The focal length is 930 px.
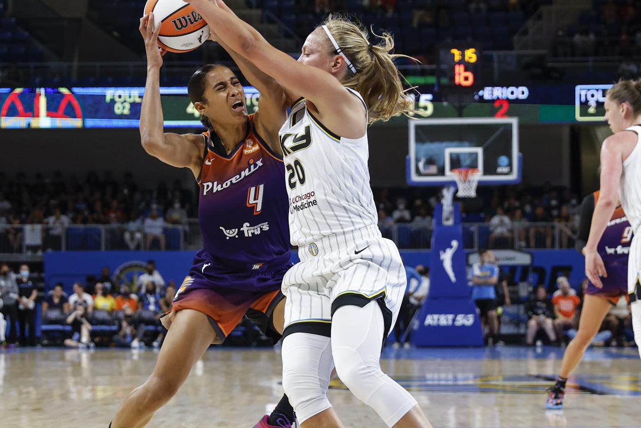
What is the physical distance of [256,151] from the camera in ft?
13.7

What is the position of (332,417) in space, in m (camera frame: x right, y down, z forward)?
(0.04, 0.75, 3.41)

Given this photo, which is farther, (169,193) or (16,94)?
(169,193)

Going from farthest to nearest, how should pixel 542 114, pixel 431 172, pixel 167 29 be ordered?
pixel 542 114, pixel 431 172, pixel 167 29

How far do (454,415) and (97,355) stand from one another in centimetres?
900

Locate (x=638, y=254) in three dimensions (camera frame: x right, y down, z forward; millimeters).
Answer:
(1898, 241, 5612)

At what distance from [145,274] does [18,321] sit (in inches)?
106

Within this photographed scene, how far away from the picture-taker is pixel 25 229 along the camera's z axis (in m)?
20.2

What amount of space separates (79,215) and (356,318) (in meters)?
19.4

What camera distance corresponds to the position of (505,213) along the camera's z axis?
22251 mm

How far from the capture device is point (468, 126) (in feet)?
54.7

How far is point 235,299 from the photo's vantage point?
13.7ft

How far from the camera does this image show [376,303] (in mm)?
3336

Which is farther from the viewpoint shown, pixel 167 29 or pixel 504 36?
pixel 504 36

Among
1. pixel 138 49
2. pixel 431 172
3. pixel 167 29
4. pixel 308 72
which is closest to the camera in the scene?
pixel 308 72

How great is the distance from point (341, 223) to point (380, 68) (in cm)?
64

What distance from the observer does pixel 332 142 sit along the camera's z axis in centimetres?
341

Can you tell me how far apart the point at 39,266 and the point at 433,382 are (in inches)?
516

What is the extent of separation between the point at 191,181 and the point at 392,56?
2224 cm

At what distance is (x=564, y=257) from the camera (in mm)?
19388

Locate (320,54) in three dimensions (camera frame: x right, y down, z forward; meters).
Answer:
(0.00, -0.59, 3.49)

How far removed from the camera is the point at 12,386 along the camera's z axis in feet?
30.8

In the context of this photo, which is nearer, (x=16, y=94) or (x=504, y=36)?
(x=16, y=94)
